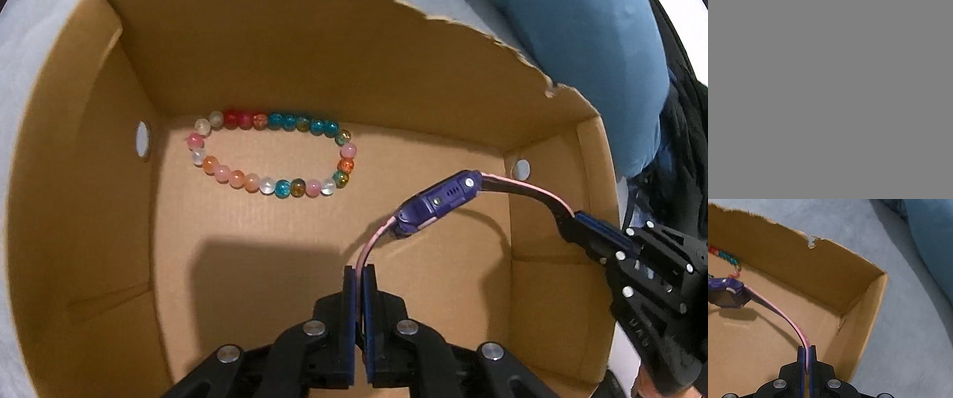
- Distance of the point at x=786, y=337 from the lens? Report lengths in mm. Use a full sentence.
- The distance from the camera to the point at x=786, y=337 is 169 millimetres.
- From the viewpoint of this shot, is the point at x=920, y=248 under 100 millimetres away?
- No
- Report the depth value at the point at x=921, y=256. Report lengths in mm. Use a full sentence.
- The estimated depth of the point at x=921, y=256 from the camera is 266 millimetres.
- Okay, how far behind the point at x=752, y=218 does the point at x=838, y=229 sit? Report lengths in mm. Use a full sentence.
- The additional distance from the camera to the point at x=838, y=229, beyond the point at x=752, y=218, is 135 millimetres.
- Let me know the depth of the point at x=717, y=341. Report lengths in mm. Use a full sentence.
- In camera coordinates, the point at x=717, y=341 has a depth of 149 millimetres.
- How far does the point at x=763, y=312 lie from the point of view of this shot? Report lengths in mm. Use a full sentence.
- The estimated depth of the point at x=763, y=312 from the camera is 172 millimetres.
